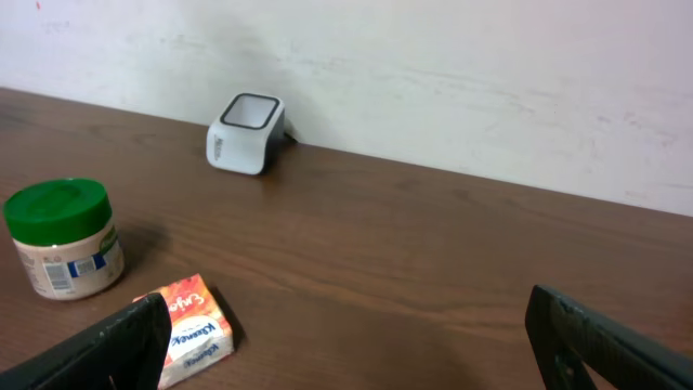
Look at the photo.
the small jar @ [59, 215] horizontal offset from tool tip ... Left 21 centimetres.
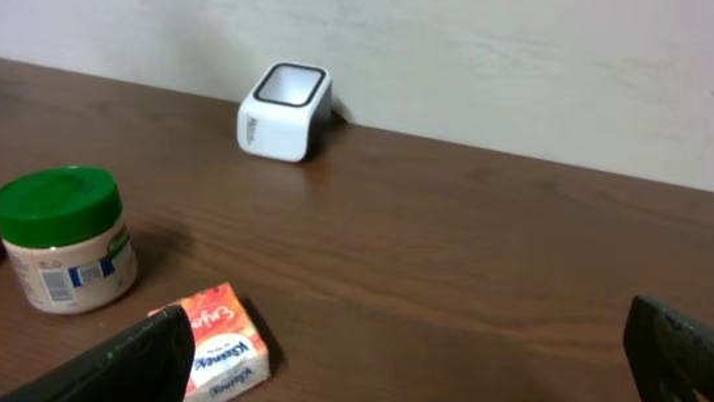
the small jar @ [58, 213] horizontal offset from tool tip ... Left 21 centimetres.
